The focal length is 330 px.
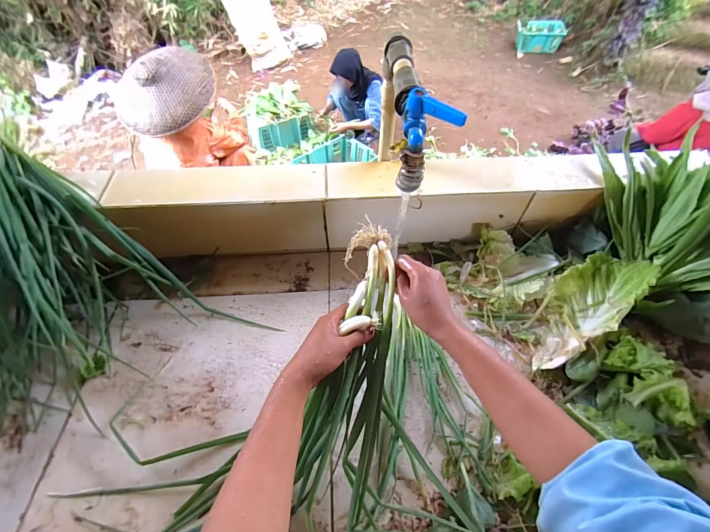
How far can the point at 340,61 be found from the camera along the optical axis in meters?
1.861

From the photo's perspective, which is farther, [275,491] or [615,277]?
[615,277]

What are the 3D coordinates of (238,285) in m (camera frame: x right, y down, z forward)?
(-0.230, 0.038, 0.665)

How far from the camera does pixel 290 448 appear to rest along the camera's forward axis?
0.344 m

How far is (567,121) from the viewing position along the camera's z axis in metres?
2.270

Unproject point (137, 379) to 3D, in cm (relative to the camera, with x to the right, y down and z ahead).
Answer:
(-35.0, 18.3, 54.6)

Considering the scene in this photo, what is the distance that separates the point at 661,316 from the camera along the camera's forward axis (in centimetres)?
58.4

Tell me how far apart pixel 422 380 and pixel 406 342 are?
71mm

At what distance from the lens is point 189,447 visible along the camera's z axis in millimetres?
491

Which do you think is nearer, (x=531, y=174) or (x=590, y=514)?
(x=590, y=514)

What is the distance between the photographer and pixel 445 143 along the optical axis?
226.1cm

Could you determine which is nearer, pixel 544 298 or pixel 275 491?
pixel 275 491

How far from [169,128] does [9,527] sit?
134.3cm

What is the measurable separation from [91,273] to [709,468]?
3.183ft

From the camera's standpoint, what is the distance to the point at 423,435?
49.7 centimetres

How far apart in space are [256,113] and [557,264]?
6.754 feet

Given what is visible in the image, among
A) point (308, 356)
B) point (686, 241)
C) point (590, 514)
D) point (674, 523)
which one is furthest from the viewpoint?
point (686, 241)

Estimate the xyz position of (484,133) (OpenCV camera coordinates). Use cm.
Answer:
(89.8, -91.7, 227.9)

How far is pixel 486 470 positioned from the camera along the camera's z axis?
0.466 meters

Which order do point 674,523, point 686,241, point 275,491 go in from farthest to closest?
point 686,241
point 275,491
point 674,523

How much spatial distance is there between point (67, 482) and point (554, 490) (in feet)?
1.956

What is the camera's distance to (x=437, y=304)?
417mm

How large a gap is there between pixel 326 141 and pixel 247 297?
69.89 inches
